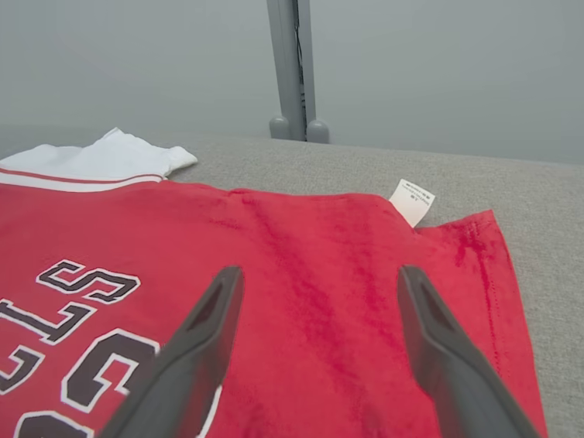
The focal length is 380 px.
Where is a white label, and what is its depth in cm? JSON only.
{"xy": [410, 198], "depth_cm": 24.0}
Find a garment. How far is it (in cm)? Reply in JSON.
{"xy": [66, 258], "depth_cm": 24.2}
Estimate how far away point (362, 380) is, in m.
0.170
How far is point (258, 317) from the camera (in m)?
0.200
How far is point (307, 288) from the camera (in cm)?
20.8
